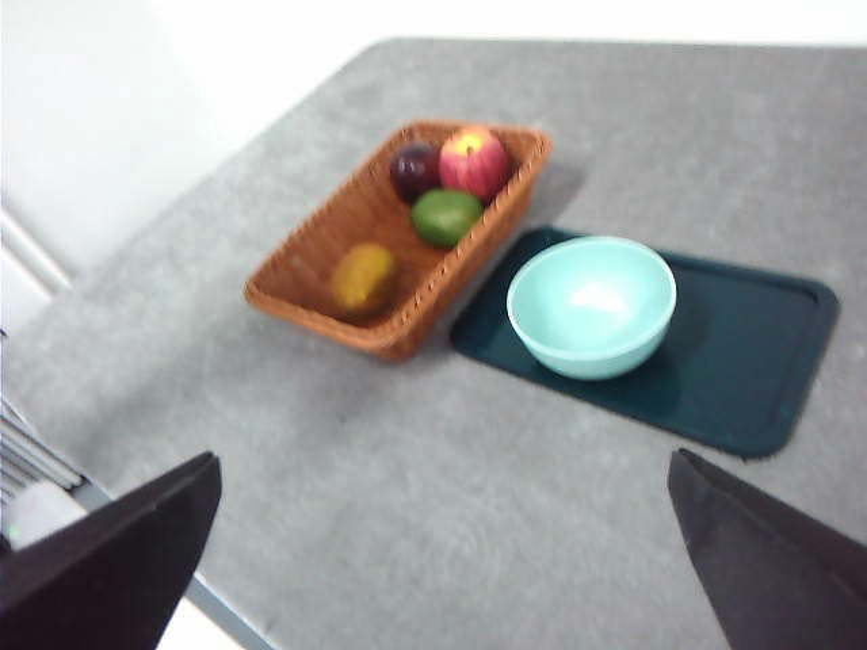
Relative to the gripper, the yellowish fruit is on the left.
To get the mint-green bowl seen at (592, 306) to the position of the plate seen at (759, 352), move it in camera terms 0.105 m right, 0.035 m down and 0.057 m back.
